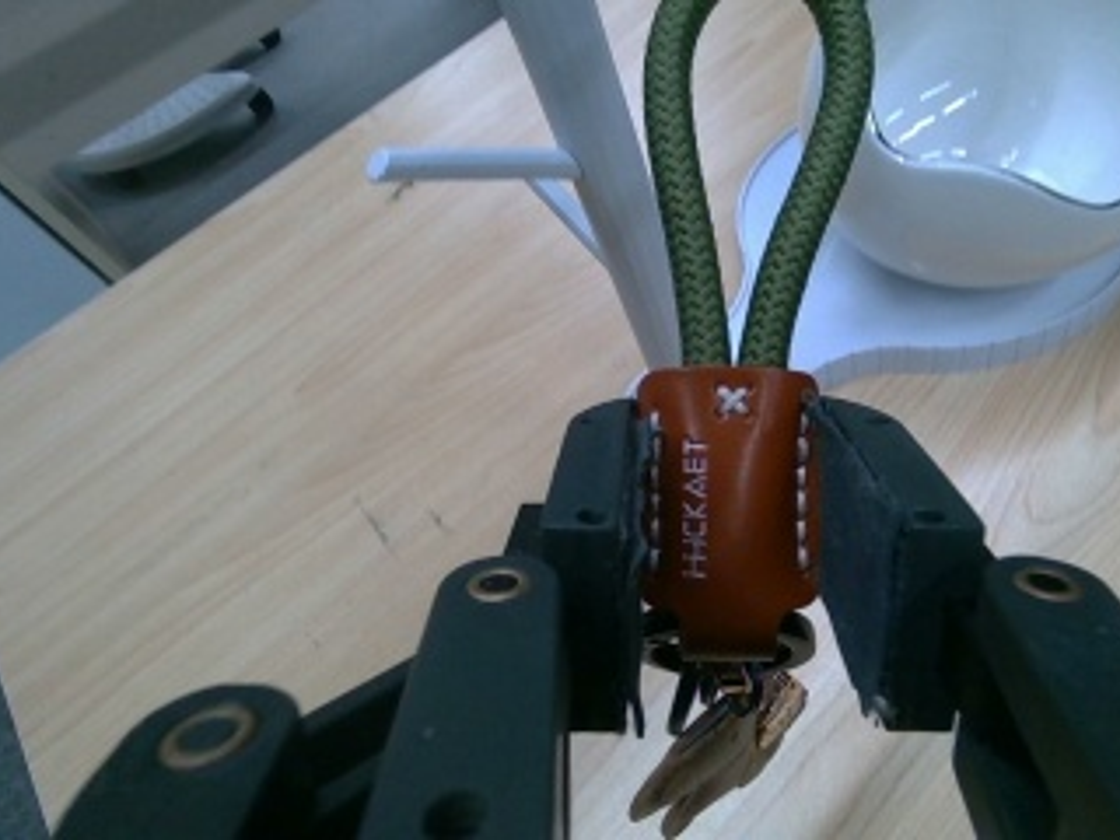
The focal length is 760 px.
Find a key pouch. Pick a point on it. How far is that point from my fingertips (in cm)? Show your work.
Where the fingertips would meet: pixel (716, 470), depth ≈ 11.4 cm
Key pouch: pixel (729, 519), depth ≈ 9.0 cm
Forward = object depth − fingertip depth = 9.0 − 11.4 = -2.4 cm
Right of the fingertips ≈ 0.0 cm
Down from the fingertips ≈ 0.4 cm
Straight-line distance = √(forward² + right² + down²) = √((-2.4)² + 0.0² + 0.4²) = 2.4 cm
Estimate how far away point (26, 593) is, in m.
0.326
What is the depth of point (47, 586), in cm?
32.6
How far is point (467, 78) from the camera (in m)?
0.499
